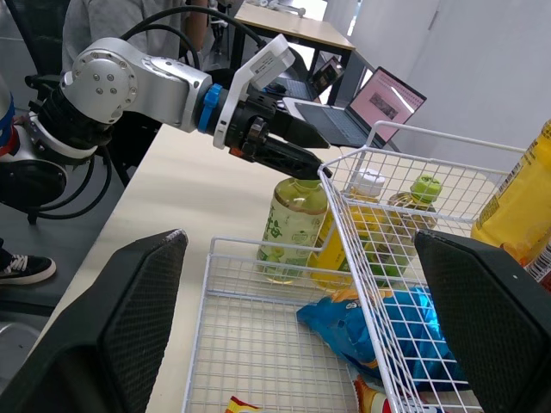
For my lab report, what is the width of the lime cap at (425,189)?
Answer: 2.8 cm
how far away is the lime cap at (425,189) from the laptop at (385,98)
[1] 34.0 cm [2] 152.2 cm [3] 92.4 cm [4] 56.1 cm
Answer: 3
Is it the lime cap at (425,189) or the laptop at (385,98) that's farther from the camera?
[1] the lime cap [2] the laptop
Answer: 2
